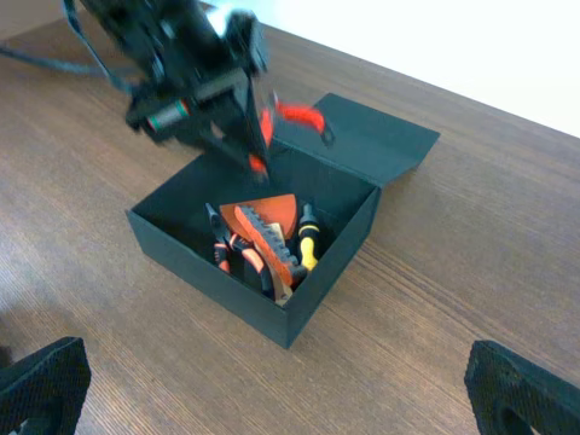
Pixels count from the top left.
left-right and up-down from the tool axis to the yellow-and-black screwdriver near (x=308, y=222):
Right 3.5 cm / down 13.0 cm
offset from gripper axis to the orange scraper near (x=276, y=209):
Left 0.4 cm / down 12.8 cm
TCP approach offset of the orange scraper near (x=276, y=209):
38.4 cm
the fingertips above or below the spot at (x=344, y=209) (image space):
Below
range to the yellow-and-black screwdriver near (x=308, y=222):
46.7 cm
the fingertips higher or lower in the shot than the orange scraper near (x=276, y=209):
Lower
